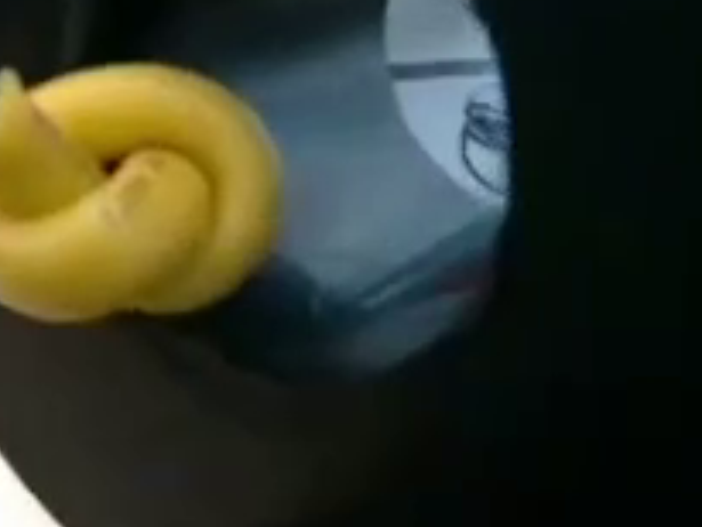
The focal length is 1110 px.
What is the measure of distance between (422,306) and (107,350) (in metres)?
0.021

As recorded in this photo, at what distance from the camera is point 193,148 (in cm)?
6.1

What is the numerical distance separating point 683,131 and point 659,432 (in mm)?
15

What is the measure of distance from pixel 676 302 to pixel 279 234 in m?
0.023

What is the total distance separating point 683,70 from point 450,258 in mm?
18

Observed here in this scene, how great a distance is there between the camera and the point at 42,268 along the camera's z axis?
0.055 meters

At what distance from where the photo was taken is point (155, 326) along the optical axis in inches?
2.70

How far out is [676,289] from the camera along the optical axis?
54mm

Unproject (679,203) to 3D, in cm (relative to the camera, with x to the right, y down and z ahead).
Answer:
(1.4, -0.3, 5.3)

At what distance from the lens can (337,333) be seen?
6.5 cm

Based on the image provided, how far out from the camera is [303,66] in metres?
0.069

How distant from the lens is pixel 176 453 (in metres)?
0.072

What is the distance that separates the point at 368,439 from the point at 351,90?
2.2 centimetres

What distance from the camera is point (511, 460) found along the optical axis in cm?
6.0

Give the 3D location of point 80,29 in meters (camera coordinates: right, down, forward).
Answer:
(-0.016, -0.014, 0.065)

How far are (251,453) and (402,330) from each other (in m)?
0.013

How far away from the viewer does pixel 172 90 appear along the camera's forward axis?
0.061 meters

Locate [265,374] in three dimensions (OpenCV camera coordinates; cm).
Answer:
(-0.5, 0.7, 6.6)
